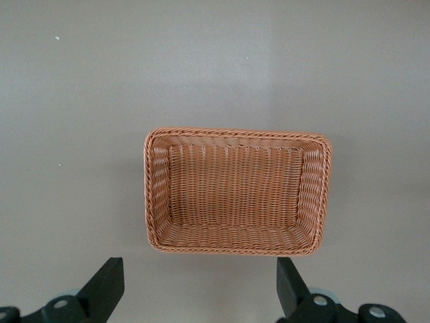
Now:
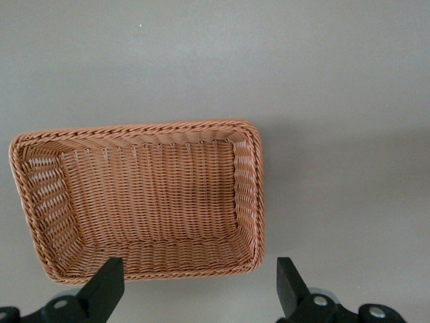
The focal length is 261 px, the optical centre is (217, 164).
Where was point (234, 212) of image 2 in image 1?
[296, 207]
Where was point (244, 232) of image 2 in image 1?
[304, 224]
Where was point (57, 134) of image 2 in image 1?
[183, 131]
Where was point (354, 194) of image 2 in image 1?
[391, 203]
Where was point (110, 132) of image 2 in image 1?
[222, 133]
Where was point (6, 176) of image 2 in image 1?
[121, 160]
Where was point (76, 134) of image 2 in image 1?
[197, 132]
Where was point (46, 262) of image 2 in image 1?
[150, 230]
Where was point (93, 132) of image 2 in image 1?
[210, 132]
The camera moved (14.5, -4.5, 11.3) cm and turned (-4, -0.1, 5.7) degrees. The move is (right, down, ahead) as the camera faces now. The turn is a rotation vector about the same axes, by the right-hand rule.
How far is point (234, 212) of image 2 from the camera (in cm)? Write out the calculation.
In image 1: (296, 207)
Lens distortion: small
With the camera's turn undone = (296, 207) rotated by (4, 0.1, -5.7) degrees = (299, 181)
Parallax in x = 299 - 234 = 65 px
Pixels from centre = 299 - 217 = 82 px
Depth = (focal length · move right - pixels from centre · move ahead) / parallax = (261 · 14.5 - 82 · 11.3) / 65 = (3784.5 - 926.6) / 65 = 2857.9 / 65 = 44.0 cm
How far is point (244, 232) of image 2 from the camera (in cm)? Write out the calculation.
In image 1: (304, 224)
Lens distortion: small
With the camera's turn undone = (304, 224) rotated by (4, 0.1, -5.7) degrees = (308, 196)
Parallax in x = 308 - 244 = 64 px
Pixels from centre = 308 - 217 = 91 px
Depth = (focal length · move right - pixels from centre · move ahead) / parallax = (261 · 14.5 - 91 · 11.3) / 64 = (3784.5 - 1028.3) / 64 = 2756.2 / 64 = 43.1 cm
